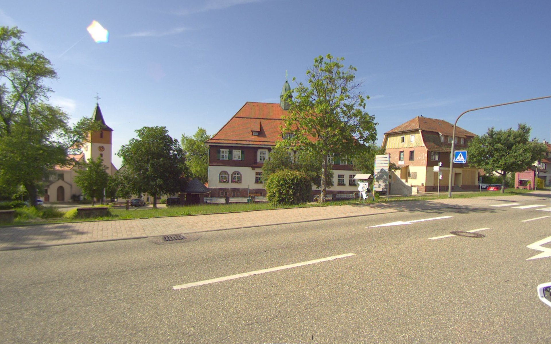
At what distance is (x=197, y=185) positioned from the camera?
40.2 metres

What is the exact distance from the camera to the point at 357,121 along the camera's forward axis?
12.5m

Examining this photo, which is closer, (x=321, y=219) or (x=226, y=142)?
(x=321, y=219)

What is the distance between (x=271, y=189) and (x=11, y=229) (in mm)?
11029

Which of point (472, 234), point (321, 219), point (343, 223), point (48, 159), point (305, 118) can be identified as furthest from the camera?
point (48, 159)

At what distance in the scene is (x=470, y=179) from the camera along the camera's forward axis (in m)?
55.0

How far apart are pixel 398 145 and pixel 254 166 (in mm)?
28905

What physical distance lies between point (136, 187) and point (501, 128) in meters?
41.0

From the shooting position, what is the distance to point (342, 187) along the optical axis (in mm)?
50397

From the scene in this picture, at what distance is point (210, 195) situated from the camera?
132 feet

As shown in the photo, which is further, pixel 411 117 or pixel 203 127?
pixel 203 127

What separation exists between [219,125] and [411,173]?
36.0 metres

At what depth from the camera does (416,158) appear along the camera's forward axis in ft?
169

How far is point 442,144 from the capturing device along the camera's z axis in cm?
5127

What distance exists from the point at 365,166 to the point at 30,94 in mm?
41470

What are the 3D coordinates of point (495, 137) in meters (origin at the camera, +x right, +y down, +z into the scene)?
(19.55, -3.16, 25.31)

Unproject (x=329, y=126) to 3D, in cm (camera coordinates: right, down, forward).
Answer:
(217, -193, 1192)

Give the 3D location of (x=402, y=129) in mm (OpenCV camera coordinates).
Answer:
(23839, -8164, 53761)

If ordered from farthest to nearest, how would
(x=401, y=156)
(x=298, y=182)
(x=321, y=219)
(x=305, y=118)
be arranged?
(x=401, y=156)
(x=298, y=182)
(x=305, y=118)
(x=321, y=219)

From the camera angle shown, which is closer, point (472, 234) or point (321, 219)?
point (472, 234)

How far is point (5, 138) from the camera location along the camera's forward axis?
75.4 feet

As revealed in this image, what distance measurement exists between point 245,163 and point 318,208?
3793 cm

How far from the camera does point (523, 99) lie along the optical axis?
1703 cm
